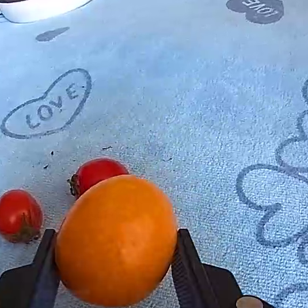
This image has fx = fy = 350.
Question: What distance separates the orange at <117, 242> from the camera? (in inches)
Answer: 3.9

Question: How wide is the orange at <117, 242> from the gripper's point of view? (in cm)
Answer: 3.5

